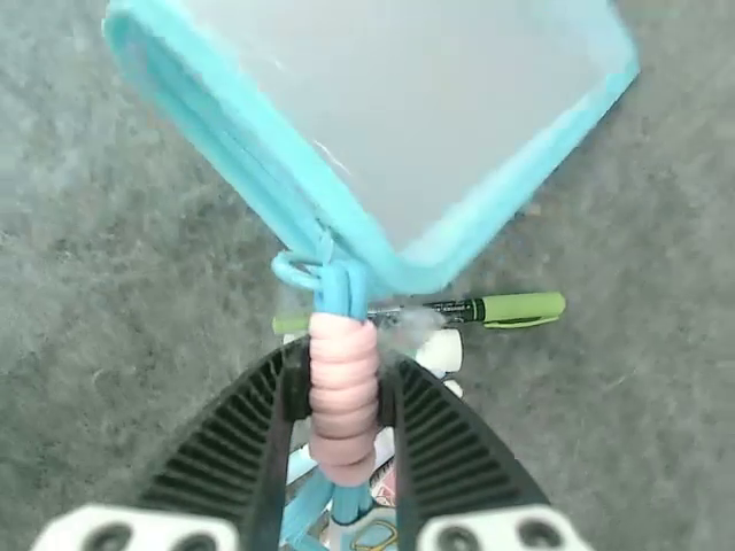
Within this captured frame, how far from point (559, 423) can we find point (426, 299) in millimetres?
91

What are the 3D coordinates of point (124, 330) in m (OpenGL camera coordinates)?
(-0.114, -0.029, -0.251)

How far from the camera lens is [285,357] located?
0.12m

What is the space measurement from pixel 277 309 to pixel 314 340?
135 mm

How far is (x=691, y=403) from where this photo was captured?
26.8cm

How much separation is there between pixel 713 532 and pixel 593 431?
8.2cm

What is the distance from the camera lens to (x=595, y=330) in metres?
0.27

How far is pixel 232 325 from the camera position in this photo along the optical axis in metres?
0.25

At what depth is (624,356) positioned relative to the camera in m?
0.27

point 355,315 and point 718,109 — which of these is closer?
point 355,315

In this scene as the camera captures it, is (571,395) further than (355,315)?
Yes

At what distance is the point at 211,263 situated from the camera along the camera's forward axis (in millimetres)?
257

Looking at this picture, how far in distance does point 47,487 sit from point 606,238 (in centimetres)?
30.0

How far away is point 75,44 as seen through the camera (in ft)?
0.86

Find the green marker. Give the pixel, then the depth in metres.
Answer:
(505, 309), 0.262 metres

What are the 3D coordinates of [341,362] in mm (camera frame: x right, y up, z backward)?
(-5, -21, -120)

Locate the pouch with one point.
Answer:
(403, 127)

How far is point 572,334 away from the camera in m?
0.27

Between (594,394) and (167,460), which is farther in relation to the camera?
(594,394)
